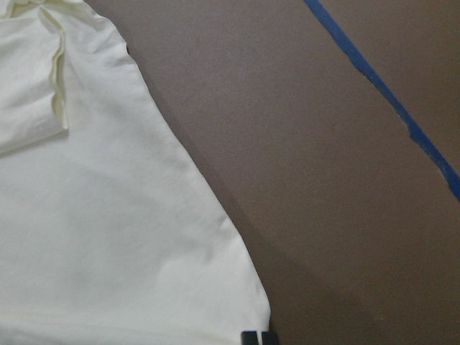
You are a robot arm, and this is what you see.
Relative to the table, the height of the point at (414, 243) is zero inches.
